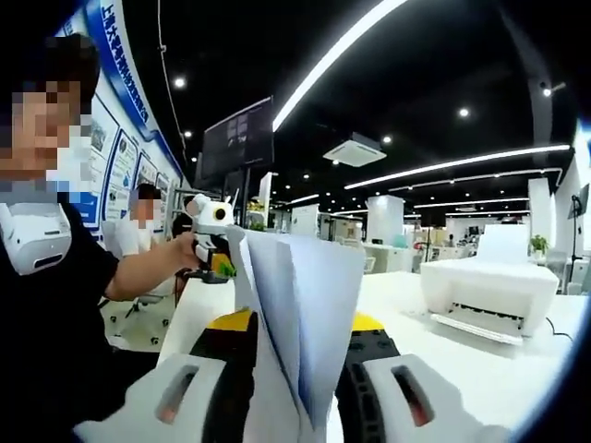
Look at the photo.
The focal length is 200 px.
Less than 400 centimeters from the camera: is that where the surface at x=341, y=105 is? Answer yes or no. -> yes
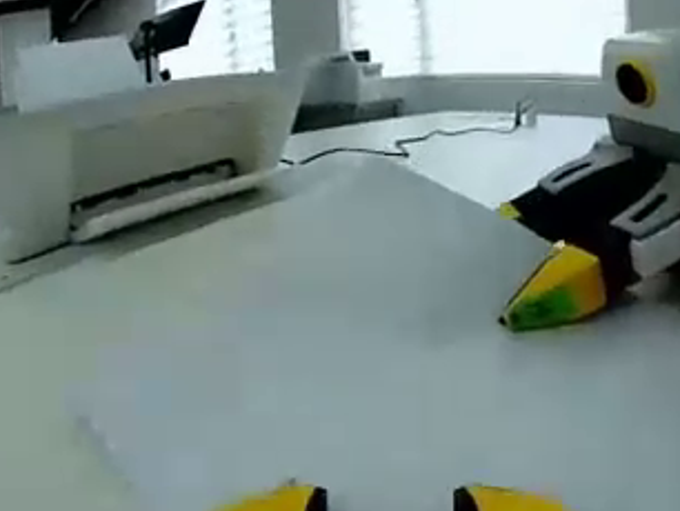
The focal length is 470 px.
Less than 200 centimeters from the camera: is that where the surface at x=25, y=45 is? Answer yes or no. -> no
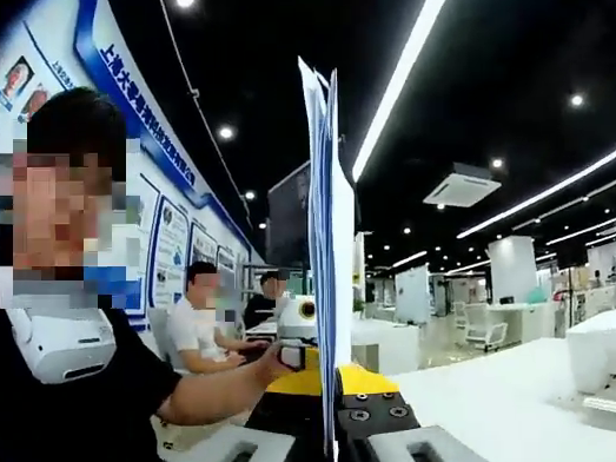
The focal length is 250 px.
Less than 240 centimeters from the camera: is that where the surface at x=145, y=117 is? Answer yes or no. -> yes
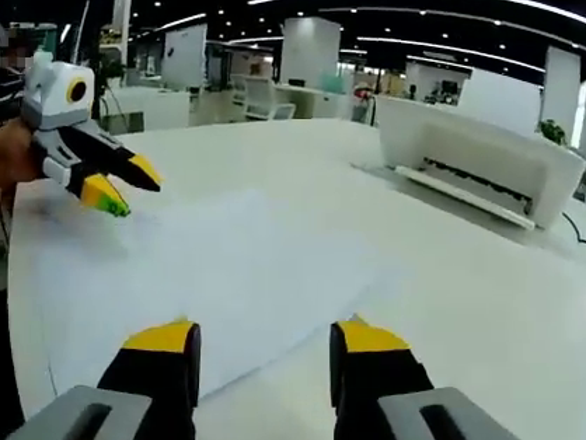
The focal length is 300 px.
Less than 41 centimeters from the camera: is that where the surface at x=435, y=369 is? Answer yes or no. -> yes
